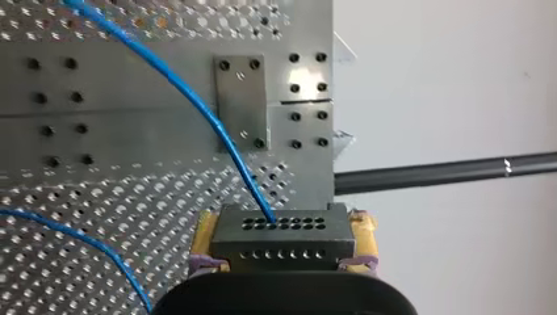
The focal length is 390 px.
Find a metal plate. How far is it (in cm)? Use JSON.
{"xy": [239, 99], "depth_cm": 40.2}
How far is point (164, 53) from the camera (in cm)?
37.9
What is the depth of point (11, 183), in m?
0.378
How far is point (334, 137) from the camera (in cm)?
46.1
